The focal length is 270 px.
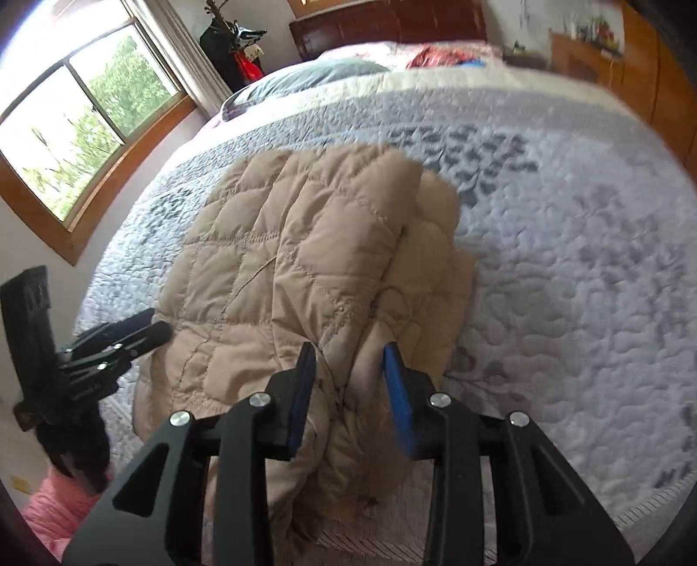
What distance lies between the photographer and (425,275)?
0.164 metres

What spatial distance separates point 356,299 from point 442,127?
1.072 ft

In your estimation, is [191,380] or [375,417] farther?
[191,380]

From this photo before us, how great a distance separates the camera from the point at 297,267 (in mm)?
161

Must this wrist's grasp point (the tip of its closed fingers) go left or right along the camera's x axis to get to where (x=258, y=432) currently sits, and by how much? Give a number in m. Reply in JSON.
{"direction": "left", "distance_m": 0.028}

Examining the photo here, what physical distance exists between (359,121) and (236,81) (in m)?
2.134

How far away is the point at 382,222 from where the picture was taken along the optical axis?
0.508 feet

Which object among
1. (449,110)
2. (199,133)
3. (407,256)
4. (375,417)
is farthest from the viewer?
(199,133)

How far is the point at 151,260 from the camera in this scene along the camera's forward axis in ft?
1.329

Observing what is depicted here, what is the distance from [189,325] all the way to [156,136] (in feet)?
5.961

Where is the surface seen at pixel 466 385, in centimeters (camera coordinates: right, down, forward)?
(9.2, 7.7, 18.3)

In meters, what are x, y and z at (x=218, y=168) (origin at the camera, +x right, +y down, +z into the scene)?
(-0.283, -0.255, 0.488)

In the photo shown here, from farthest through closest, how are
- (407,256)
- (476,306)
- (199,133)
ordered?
1. (199,133)
2. (476,306)
3. (407,256)

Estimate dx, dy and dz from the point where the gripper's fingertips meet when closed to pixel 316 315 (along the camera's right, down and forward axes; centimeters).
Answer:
(-1.9, -2.0, 1.7)

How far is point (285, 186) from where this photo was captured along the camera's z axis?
20.6 centimetres

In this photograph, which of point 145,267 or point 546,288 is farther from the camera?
point 145,267

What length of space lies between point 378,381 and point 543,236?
0.211m

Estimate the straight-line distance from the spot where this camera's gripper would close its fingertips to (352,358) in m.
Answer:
0.009

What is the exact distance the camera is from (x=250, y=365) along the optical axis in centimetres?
16.0

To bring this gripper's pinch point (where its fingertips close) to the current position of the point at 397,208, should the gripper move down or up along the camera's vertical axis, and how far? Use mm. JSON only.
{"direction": "up", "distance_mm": 85}

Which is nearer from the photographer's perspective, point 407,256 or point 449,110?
point 407,256

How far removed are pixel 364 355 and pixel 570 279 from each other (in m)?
0.201

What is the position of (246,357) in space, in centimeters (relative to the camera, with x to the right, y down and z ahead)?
(-6.8, 4.8, 16.4)

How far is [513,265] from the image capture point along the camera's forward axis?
0.674 ft

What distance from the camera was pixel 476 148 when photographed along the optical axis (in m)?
0.282

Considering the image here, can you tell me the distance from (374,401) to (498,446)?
0.255ft

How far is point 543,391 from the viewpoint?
0.517ft
